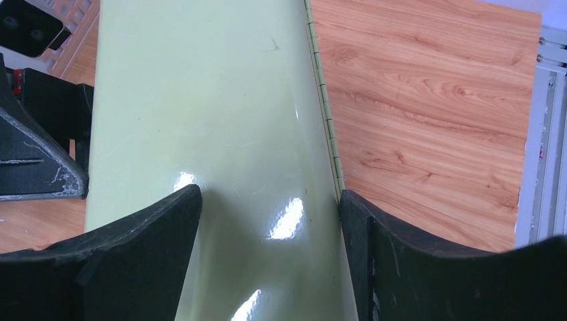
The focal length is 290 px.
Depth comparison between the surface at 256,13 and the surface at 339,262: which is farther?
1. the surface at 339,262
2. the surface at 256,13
2

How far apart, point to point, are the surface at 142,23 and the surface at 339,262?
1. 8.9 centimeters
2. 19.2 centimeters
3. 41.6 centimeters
2

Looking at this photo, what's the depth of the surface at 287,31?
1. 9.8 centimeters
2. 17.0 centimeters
2

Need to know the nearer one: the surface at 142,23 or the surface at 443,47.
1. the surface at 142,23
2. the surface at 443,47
1

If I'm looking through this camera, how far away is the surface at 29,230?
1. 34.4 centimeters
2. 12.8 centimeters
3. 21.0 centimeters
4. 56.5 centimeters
1

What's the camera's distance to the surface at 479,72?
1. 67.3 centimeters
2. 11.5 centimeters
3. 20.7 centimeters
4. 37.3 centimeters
4

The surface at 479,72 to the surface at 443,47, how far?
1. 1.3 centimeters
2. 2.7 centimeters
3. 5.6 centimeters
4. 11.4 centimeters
3

